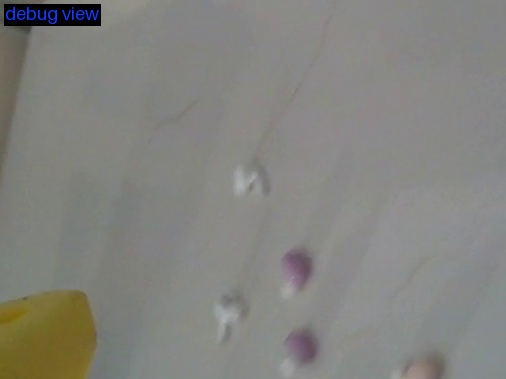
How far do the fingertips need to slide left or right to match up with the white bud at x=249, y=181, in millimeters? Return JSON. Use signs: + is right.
{"right_mm": -66}

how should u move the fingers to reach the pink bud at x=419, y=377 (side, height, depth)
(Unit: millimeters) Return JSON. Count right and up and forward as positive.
{"right_mm": 45, "up_mm": -173, "forward_mm": 123}

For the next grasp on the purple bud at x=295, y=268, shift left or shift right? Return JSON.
{"estimate": "left"}

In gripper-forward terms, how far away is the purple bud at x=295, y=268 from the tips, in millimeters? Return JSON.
{"estimate_mm": 207}

